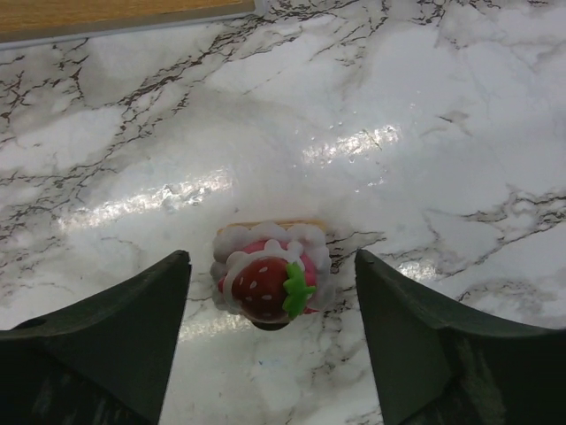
Operator: Quick one: depth of the surface at 539,267?
A) 172 mm B) 258 mm C) 387 mm
Robot: A) 172 mm
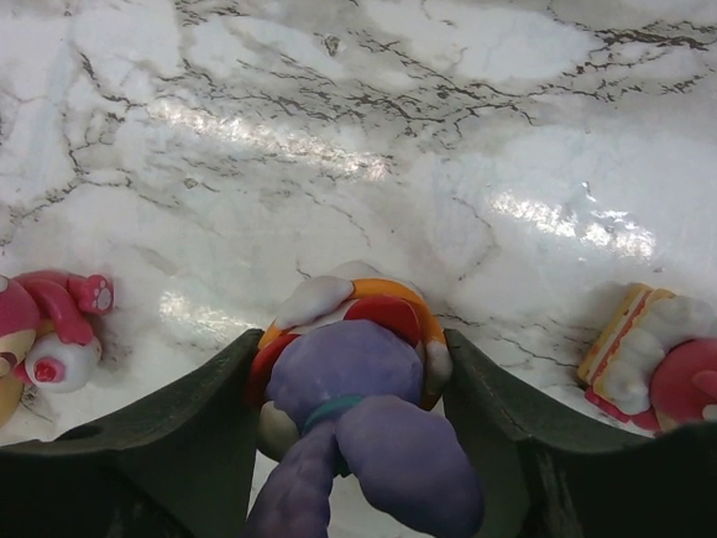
Operator: Quick one: depth of the surface at 362,313?
A) 69 mm B) 121 mm C) 212 mm D) 371 mm
Robot: B) 121 mm
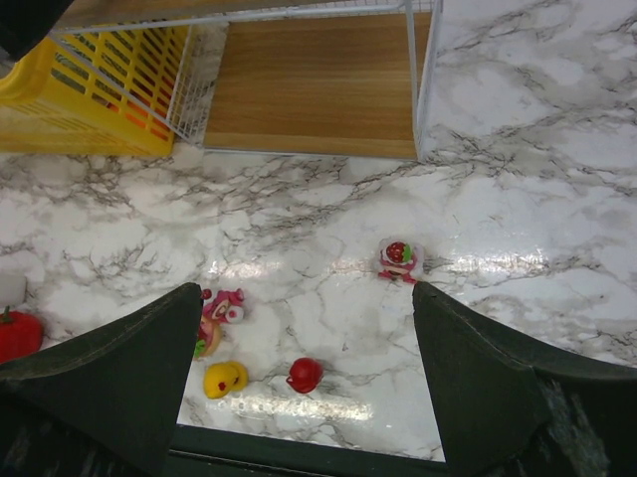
Operator: Quick one: depth of the surface at 20,320?
A) 306 mm B) 547 mm
Robot: B) 547 mm
